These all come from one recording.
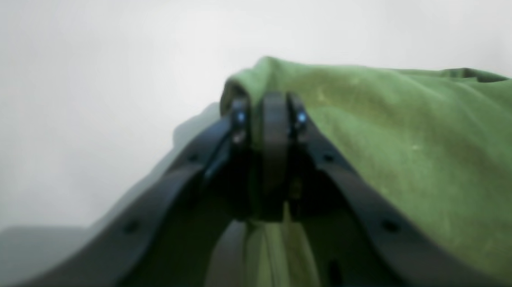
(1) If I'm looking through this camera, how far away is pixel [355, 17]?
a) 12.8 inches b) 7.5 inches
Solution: b
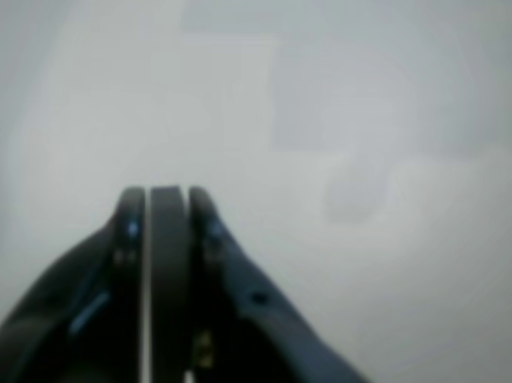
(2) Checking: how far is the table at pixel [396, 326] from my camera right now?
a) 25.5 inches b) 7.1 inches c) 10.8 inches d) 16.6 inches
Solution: b
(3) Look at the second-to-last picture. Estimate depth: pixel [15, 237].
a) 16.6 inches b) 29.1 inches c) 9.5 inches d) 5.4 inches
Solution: d
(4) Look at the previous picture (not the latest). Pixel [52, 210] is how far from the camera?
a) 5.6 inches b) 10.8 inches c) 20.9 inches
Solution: a
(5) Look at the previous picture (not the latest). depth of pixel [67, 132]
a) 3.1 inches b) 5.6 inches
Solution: b
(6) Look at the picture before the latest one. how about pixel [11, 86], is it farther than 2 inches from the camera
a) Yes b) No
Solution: a
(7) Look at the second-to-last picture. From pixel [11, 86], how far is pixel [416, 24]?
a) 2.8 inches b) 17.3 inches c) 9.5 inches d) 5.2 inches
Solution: c
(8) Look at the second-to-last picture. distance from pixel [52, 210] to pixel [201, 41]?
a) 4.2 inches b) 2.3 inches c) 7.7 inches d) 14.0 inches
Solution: a
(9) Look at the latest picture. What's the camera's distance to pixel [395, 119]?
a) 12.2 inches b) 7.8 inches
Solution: b
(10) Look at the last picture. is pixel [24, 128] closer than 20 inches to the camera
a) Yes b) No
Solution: a
